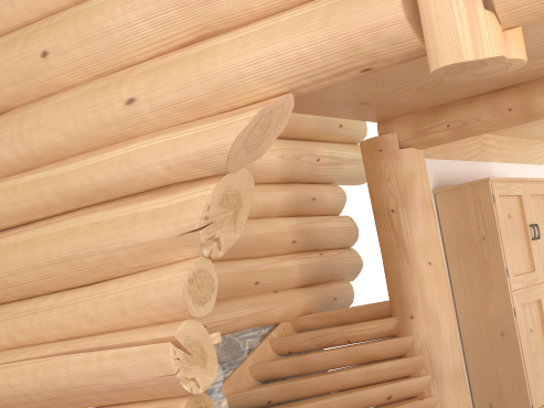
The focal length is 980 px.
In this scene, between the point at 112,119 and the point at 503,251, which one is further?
the point at 503,251

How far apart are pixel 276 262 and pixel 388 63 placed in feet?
13.7

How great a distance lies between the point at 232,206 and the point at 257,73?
0.92m

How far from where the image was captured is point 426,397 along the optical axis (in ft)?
27.5

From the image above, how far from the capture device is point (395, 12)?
4.95 meters

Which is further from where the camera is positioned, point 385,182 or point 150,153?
point 385,182

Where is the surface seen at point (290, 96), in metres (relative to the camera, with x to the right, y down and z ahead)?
(0.11, -0.59, 5.53)

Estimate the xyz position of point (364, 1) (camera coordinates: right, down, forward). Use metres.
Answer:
(0.47, -1.02, 5.06)

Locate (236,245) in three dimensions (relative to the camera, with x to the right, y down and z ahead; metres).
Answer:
(-0.31, 0.36, 8.62)

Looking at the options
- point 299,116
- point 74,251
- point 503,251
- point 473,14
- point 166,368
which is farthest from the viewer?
point 299,116

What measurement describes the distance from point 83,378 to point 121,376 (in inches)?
12.2

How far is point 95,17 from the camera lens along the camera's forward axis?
19.9 ft

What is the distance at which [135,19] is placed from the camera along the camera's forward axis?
5903 millimetres

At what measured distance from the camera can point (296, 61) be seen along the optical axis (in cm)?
530

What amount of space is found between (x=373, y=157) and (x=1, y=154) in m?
3.41

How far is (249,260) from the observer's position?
8.83m

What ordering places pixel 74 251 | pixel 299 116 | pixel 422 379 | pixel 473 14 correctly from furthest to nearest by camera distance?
pixel 299 116 > pixel 422 379 > pixel 74 251 > pixel 473 14

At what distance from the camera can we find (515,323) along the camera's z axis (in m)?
8.92

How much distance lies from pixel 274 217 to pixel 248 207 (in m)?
3.25

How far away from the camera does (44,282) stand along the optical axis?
258 inches

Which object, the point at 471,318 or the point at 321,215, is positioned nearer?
the point at 471,318

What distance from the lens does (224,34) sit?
18.5 ft

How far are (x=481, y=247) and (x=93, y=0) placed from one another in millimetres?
4532
